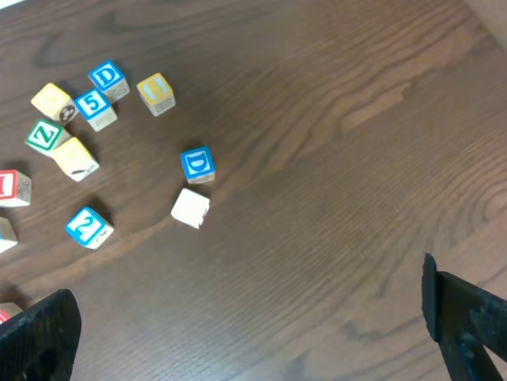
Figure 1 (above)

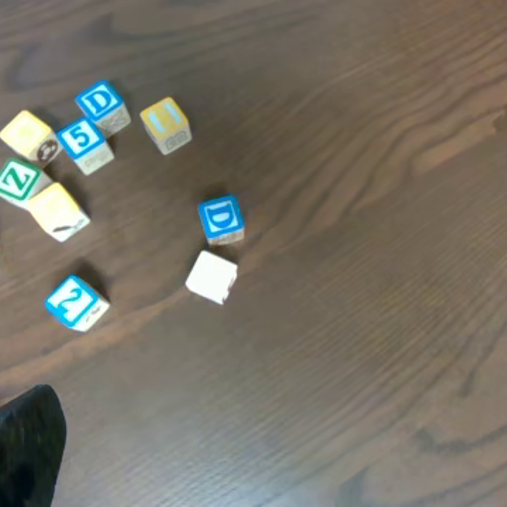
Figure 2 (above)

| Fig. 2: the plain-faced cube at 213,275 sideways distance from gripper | 56 millimetres to the left |
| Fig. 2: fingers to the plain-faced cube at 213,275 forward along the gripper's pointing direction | 245 millimetres |
